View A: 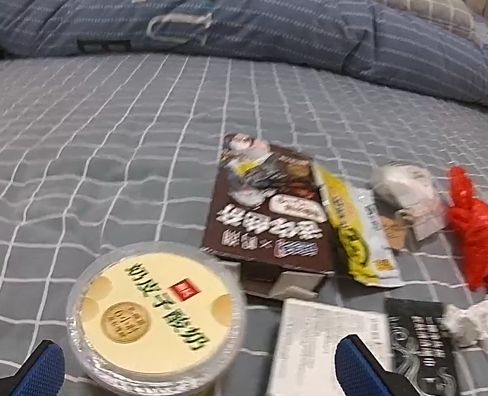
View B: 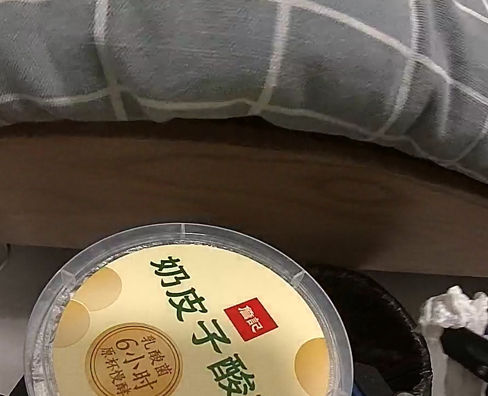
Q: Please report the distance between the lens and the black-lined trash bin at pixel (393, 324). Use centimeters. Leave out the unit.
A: 32.0
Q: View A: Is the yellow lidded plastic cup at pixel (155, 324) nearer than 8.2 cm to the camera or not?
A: No
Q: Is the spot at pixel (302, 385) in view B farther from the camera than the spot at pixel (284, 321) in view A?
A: No
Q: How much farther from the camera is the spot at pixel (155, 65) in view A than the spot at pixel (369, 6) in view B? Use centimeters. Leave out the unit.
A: 62.0
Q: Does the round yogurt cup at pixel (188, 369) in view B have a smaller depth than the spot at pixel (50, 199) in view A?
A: Yes
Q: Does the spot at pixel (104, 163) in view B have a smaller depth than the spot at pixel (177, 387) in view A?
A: No
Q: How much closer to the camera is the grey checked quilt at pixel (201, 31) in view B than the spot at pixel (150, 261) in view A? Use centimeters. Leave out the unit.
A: 8.7
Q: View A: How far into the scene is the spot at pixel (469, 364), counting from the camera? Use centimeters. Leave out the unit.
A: 20.0
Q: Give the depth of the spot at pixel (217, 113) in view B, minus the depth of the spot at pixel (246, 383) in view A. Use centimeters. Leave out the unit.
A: -7.6
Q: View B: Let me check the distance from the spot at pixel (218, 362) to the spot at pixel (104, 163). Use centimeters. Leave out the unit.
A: 12.3
